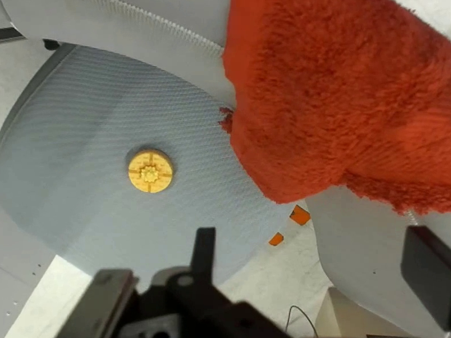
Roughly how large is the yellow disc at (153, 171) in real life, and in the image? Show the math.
True size ≈ 7.2 cm
Edges: (128, 171), (172, 171)
Size in the image = 172 − 128 = 44 px
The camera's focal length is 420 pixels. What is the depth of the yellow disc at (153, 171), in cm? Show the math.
Depth = focal length × true size / size in the image = 420 × 7.2 / 44 = 68.7 cm
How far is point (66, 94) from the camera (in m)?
0.631
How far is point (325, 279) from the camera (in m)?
1.354
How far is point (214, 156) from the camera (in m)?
0.684
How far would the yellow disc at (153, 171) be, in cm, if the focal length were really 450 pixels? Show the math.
Depth = focal length × true size / size in the image = 450 × 7.2 / 44 = 73.6 cm
